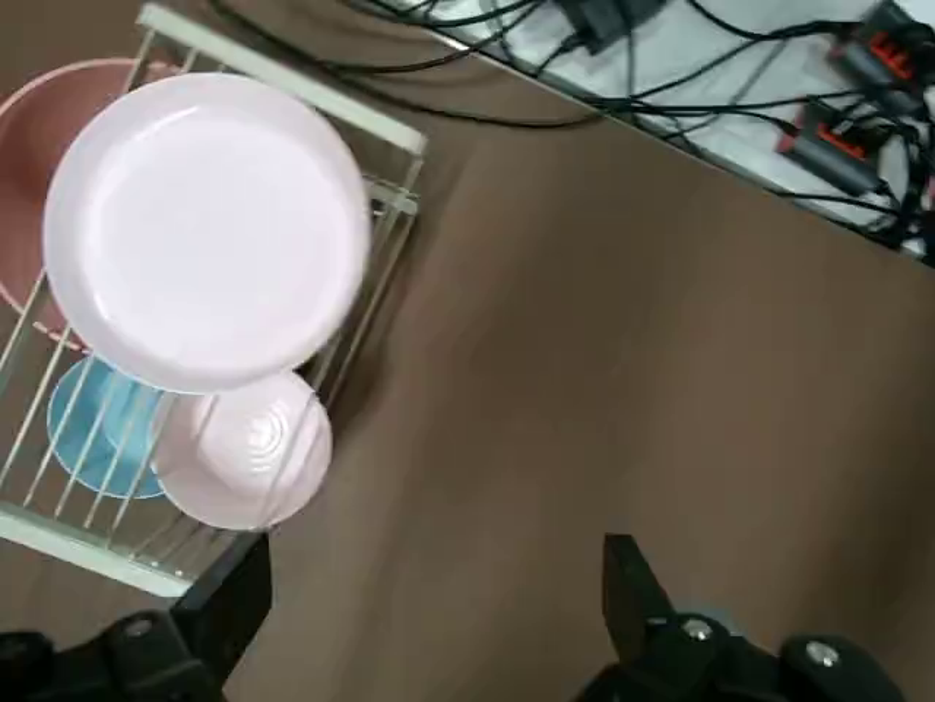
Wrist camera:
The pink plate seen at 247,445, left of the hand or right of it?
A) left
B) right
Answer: A
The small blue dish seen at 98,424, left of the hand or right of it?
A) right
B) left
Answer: B
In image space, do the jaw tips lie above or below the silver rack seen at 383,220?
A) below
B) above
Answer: A
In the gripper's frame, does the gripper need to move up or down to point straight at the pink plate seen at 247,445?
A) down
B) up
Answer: A
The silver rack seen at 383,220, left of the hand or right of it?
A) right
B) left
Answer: B
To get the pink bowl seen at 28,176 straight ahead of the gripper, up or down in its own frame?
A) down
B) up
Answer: B
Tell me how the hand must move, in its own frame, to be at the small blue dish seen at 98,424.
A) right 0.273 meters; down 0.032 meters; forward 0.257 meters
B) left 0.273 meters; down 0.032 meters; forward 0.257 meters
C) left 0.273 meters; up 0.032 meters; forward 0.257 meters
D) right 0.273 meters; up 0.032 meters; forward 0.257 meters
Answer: B
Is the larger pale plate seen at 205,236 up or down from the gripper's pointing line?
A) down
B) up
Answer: B
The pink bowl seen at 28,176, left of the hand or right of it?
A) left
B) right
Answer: A
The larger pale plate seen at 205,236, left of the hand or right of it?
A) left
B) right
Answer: A
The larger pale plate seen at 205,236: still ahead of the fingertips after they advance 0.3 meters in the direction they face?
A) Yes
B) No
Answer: B
